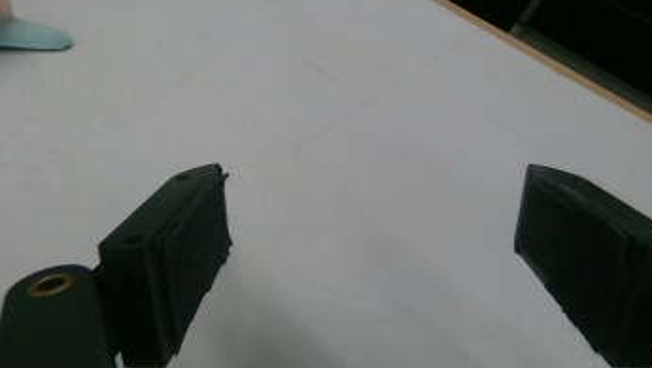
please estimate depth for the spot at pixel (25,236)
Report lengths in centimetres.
I'd estimate 12.5 centimetres.
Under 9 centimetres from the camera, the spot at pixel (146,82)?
No
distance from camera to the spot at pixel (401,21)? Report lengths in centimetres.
Its depth is about 33.1 centimetres.
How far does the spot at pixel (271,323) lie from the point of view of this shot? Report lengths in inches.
The spot at pixel (271,323) sits about 5.0 inches away.
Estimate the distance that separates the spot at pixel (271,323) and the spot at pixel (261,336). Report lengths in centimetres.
My estimate is 0.5 centimetres.
